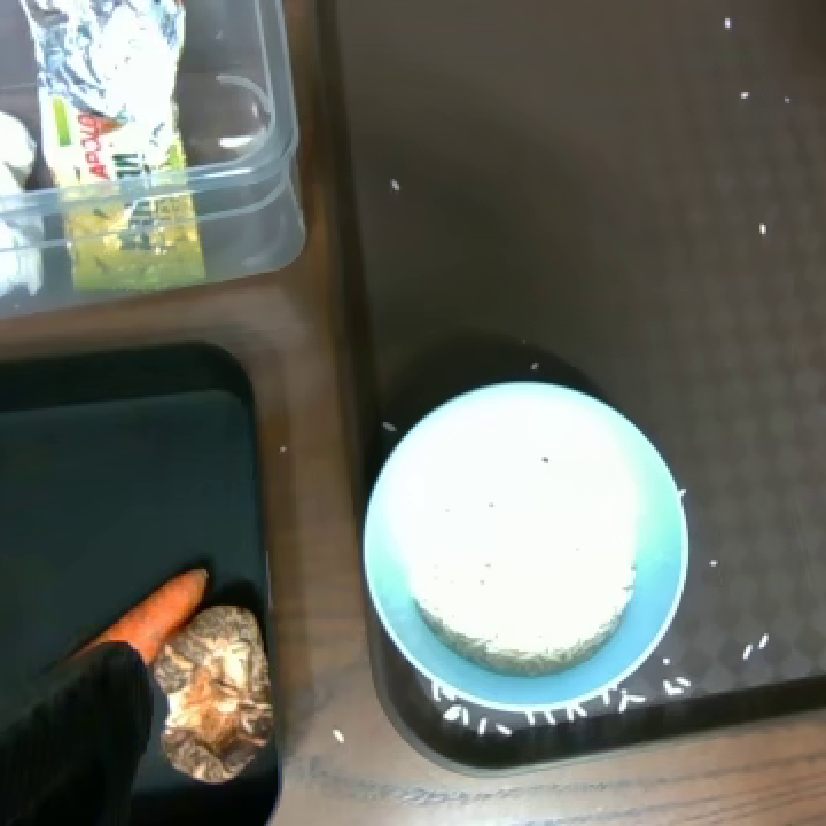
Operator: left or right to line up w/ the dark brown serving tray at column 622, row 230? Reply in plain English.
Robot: Right, that's it.
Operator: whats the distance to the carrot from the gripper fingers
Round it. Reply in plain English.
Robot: About 0.23m straight-line.
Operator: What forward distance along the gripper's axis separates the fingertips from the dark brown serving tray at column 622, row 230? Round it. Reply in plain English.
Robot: Around 0.29m forward.
